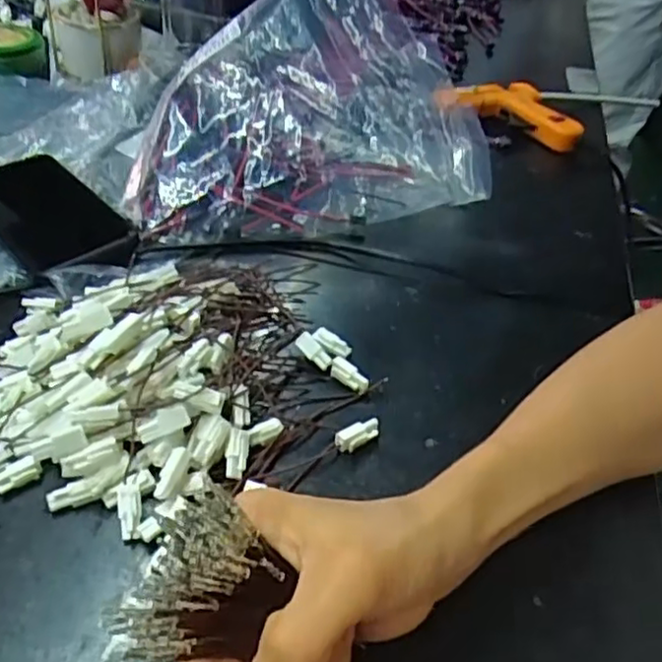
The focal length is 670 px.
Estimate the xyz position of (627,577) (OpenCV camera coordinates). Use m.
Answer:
(0.137, 0.114, 0.316)

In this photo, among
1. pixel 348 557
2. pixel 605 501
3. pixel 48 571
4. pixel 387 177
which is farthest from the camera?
pixel 387 177

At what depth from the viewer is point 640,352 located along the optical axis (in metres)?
0.350

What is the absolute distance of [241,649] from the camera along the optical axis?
0.730 feet

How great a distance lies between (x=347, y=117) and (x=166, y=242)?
0.220 meters

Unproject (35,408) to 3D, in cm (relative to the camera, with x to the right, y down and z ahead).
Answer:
(-15.2, 4.0, 34.0)

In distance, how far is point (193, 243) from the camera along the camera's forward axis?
0.495m

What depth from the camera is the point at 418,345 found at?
429mm

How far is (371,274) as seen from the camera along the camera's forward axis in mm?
479

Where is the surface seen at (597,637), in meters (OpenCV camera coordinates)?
(0.117, 0.135, 0.298)

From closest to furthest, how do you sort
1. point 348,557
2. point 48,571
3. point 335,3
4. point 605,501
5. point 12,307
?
point 348,557 < point 48,571 < point 605,501 < point 12,307 < point 335,3

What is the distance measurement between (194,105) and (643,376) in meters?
0.367

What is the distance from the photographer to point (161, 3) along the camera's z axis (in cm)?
72.4

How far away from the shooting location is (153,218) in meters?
0.482

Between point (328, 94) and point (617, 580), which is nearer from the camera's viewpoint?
point (617, 580)

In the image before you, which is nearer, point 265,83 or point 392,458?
point 392,458

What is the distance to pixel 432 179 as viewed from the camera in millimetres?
579

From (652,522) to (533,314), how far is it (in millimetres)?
167

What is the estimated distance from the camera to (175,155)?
1.633 feet

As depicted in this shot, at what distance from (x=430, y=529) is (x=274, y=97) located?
360 millimetres

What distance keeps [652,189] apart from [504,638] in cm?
146.4

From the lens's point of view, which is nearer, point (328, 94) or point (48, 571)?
point (48, 571)

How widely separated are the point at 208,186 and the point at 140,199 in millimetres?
51
